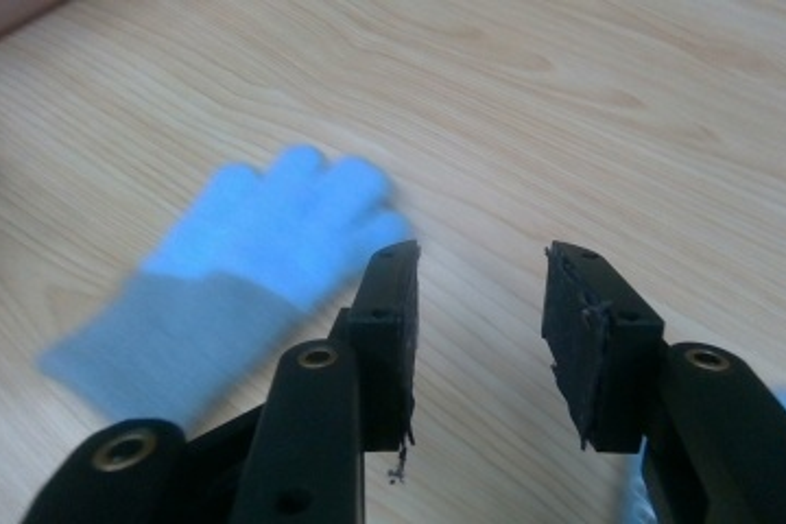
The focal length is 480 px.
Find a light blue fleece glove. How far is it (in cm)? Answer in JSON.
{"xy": [280, 232], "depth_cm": 18.3}
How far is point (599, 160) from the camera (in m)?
0.212
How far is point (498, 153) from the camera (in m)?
0.215
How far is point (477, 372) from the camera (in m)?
0.168
